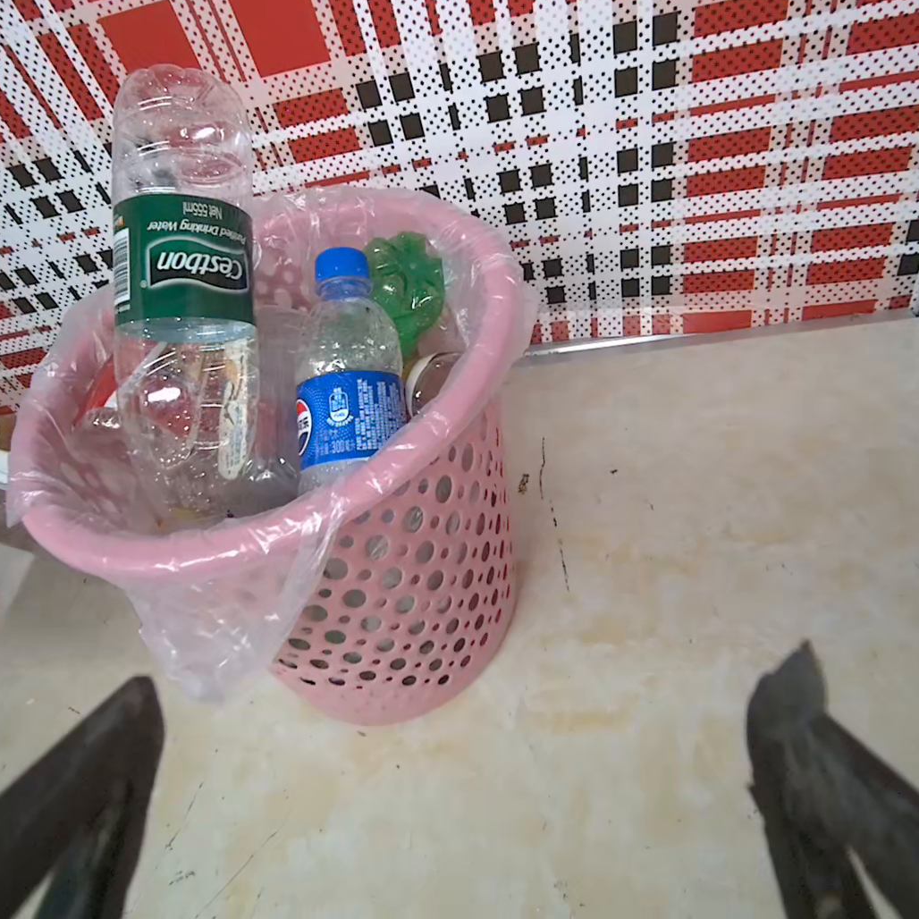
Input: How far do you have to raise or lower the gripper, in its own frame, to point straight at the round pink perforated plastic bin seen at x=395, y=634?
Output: Down: 17.1 centimeters
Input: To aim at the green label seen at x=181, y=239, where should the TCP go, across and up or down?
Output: Left: 12.8 centimeters / up: 1.4 centimeters
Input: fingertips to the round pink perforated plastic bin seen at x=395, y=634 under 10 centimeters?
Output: No
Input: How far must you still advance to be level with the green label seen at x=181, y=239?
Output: ~22.1 centimeters
